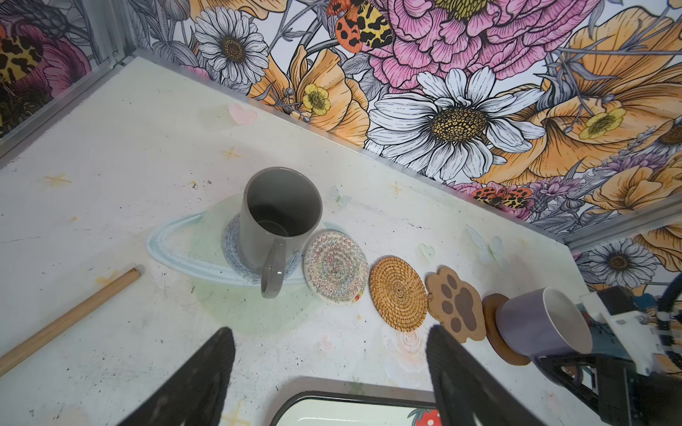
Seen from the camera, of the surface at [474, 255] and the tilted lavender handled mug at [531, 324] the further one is the surface at [474, 255].
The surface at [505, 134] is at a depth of 490mm.
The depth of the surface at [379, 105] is 478mm.
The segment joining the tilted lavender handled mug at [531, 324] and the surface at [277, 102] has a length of 579mm.
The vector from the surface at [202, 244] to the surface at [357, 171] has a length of 306mm.
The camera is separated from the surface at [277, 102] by 503mm.
